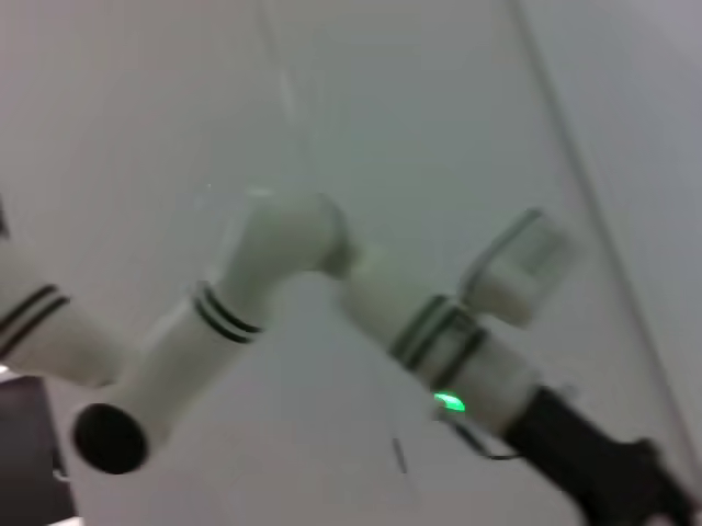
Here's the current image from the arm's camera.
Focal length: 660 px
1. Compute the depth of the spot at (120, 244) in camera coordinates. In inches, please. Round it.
It's about 32 in away.
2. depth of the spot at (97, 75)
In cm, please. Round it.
Roughly 83 cm from the viewpoint.
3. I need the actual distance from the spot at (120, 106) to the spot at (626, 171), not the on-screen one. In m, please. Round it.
Around 0.64 m.
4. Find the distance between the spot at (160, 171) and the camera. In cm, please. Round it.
I'd say 84 cm.
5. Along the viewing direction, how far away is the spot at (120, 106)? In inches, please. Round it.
Close to 33 in.
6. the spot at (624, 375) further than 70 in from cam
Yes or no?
no
